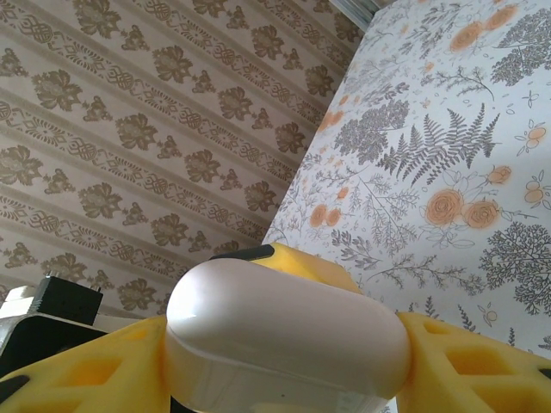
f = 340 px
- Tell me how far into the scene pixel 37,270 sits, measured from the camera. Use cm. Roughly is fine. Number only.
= 58
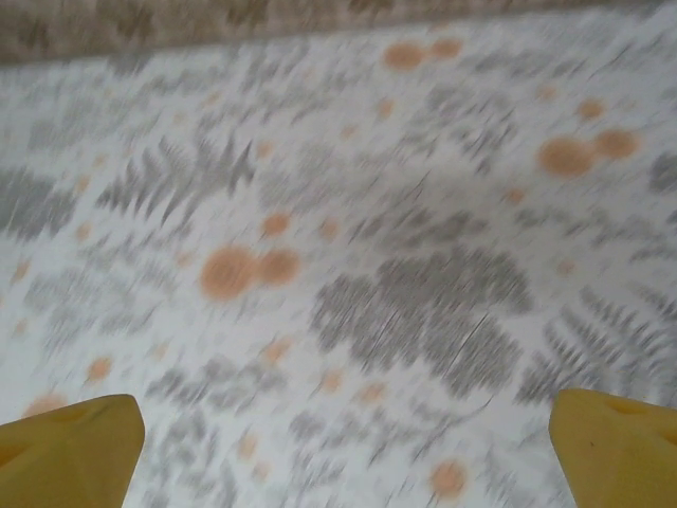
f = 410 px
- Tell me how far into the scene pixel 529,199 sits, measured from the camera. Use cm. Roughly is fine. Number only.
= 32
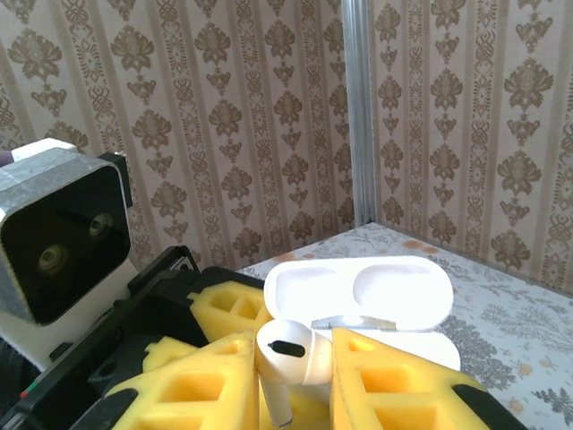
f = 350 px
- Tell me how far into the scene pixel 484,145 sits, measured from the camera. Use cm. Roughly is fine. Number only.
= 60
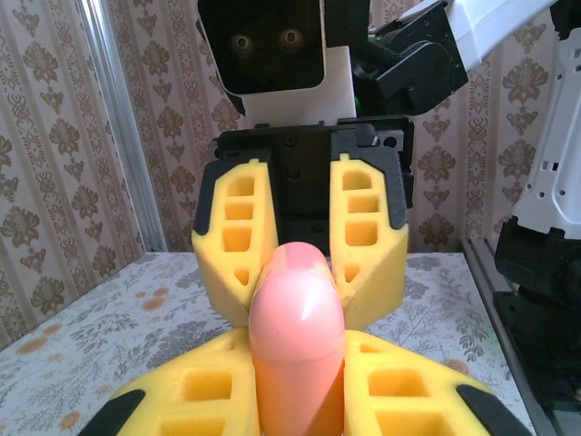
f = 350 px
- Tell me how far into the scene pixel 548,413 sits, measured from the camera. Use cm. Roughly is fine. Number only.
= 33
